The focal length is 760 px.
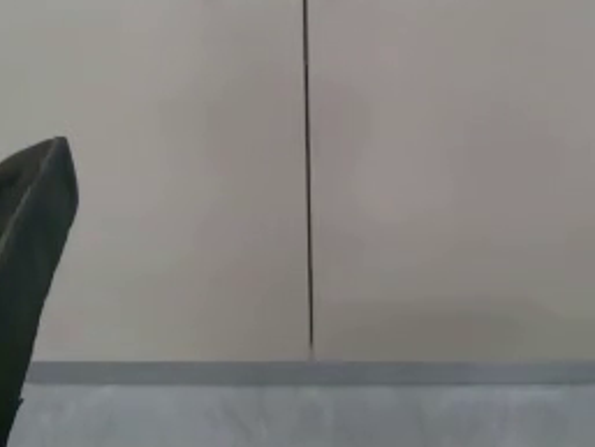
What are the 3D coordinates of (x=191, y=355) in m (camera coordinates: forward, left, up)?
(0.770, 0.107, -0.132)

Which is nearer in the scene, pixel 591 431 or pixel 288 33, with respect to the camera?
pixel 288 33

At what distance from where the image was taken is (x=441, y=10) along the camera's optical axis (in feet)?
1.70

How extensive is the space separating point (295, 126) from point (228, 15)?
0.10 m

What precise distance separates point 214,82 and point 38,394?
499 mm

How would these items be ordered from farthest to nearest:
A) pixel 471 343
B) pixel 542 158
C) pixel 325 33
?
pixel 471 343 → pixel 542 158 → pixel 325 33

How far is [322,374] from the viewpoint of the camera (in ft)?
2.85

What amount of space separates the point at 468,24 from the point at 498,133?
10.0 centimetres

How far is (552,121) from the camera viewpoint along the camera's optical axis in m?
0.58

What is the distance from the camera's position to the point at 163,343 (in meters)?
0.76

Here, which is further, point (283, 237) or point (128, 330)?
point (128, 330)

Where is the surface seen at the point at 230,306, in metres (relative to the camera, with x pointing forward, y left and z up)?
(0.724, 0.064, -0.078)

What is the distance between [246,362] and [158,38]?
37.2 centimetres

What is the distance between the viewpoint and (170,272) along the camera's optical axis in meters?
0.69

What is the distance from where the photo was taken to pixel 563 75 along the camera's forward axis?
55.0cm

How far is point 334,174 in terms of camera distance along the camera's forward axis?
2.022 feet

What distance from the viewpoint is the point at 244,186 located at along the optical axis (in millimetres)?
625

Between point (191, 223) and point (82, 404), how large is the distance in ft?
1.09

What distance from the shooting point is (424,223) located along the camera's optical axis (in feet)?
2.13

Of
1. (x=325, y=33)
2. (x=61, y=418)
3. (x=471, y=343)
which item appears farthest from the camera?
(x=61, y=418)

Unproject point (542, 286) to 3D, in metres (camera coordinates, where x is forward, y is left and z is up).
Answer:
(0.702, -0.226, -0.057)

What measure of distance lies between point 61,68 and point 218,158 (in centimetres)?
13.7
